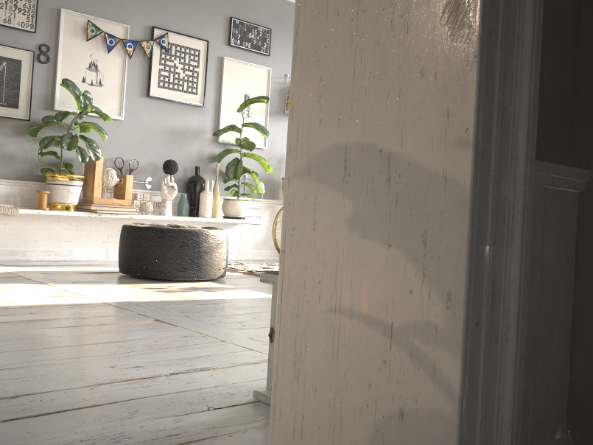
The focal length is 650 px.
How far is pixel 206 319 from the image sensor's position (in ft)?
9.24

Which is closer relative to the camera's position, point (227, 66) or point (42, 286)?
point (42, 286)

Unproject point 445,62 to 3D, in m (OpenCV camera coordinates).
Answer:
(0.23, -0.25, 1.01)

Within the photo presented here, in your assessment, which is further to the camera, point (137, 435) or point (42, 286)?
point (42, 286)

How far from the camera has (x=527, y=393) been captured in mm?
1193

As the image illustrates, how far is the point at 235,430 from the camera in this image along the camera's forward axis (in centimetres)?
143

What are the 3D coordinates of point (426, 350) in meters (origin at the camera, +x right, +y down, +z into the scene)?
(0.20, 0.20, 1.02)

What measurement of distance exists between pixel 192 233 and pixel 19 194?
1628 millimetres

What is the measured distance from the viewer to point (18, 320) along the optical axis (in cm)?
249

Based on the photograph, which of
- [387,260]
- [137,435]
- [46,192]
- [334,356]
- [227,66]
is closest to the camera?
[387,260]

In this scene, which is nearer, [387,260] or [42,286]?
[387,260]

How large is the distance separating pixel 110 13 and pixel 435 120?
15.8 feet

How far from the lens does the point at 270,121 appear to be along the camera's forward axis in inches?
254

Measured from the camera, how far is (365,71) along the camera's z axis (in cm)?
113

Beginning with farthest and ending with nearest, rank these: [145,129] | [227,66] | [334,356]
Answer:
[227,66], [145,129], [334,356]

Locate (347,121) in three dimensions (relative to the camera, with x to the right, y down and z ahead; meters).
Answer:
(0.09, -0.18, 1.16)

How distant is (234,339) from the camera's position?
2416mm

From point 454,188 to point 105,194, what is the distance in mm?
4682

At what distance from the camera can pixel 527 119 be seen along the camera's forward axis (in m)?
1.02

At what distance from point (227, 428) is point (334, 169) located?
645mm

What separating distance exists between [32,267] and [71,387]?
3002 mm

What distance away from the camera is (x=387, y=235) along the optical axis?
1.09 meters

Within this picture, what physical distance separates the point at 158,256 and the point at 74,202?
46.2 inches
